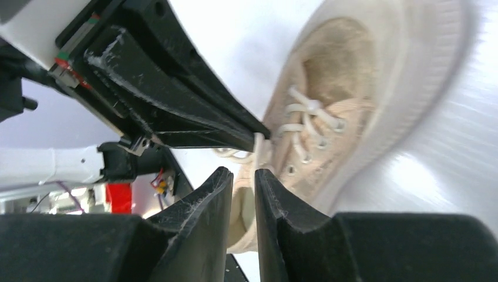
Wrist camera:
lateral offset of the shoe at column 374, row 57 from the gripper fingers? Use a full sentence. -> The left/right displacement of the shoe relative to the tool tip is 6.9 centimeters to the right.
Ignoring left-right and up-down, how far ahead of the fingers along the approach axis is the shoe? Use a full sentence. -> The along-axis distance from the fingertips to the shoe works out to 3.6 centimeters.
